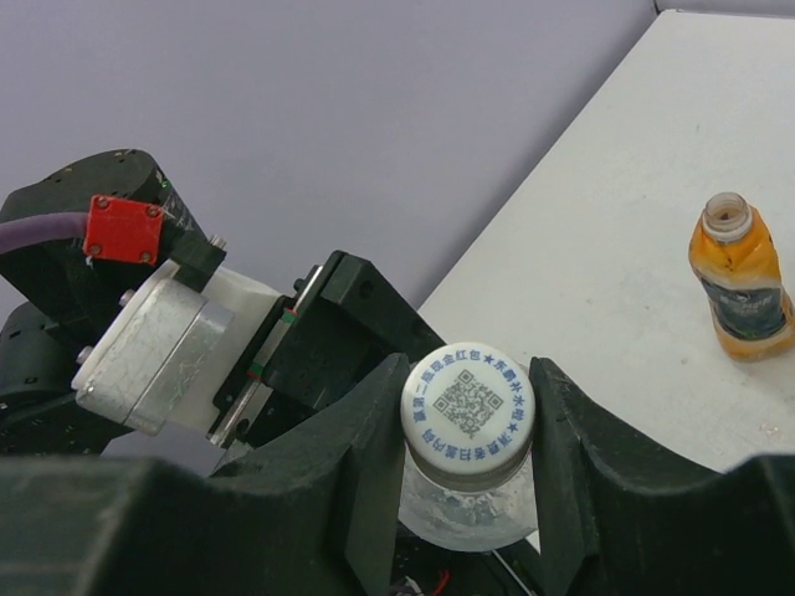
- How about the white cap, does it exceed 0.46 inches across?
- Yes
- Estimate the distance between the camera and the white cap. I need it in inches. Roughly is fine. Reply in plain English.
- Looking through the camera, the white cap is about 4 inches away.
- How far off is the orange bottle seen at (x=733, y=260) from the white cap seen at (x=466, y=409), in inches? Roughly is fine. Reply in plain English.
- distance from the white cap seen at (x=466, y=409) to the orange bottle seen at (x=733, y=260) is roughly 12 inches
